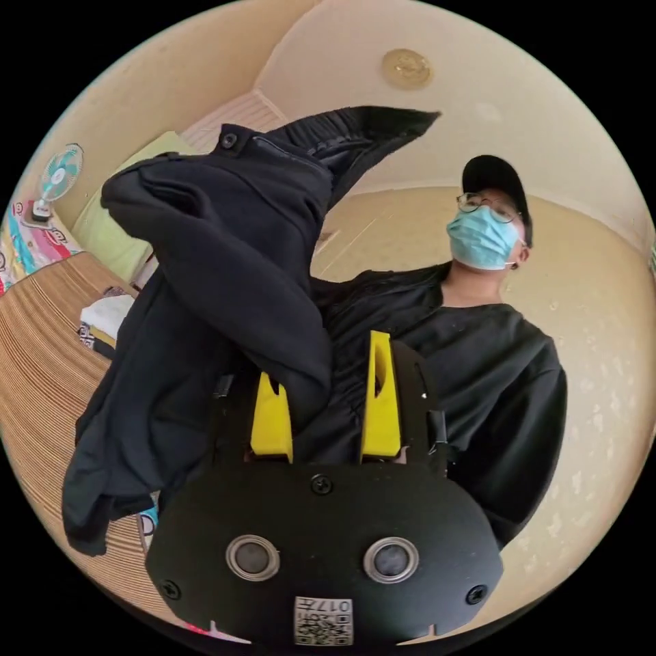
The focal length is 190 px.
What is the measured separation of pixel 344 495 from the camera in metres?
0.043
